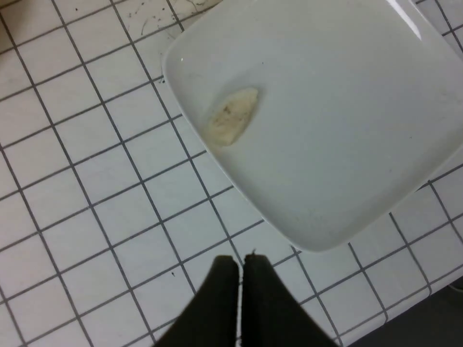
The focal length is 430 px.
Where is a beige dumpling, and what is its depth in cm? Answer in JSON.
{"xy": [229, 122], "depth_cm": 37.3}
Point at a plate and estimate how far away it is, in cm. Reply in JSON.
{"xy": [373, 105], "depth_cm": 40.9}
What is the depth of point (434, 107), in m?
0.41
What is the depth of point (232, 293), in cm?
9.3
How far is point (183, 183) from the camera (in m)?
0.39
